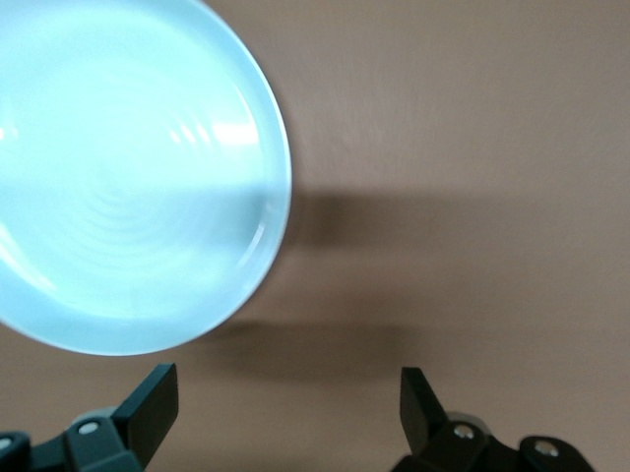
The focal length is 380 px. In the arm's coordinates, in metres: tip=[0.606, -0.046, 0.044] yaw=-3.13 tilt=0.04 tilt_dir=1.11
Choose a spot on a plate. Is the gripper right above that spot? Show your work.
Plate: pixel (145, 161)
Where the gripper would land: (298, 333)
Offset right in the picture ≈ -0.076 m
Offset up in the picture ≈ 0.093 m
Picture right, in the arm's axes = (cos(yaw), sin(yaw)) = (cos(-3.13), sin(-3.13)) = (-1.000, -0.012)
Picture up, in the arm's axes = (-sin(yaw), cos(yaw)) = (0.012, -1.000)
Move = offset right × picture right + offset up × picture up = -0.076 × (-1.000, -0.012) + 0.093 × (0.012, -1.000) = (0.077, -0.092) m
Goal = tip + move = (0.606, -0.046) + (0.077, -0.092) = (0.683, -0.138) m
Length of the move = √(0.077² + (-0.092)²) = 0.120 m
Lined up (within 0.02 m)? 0.120 ≥ 0.02, so no
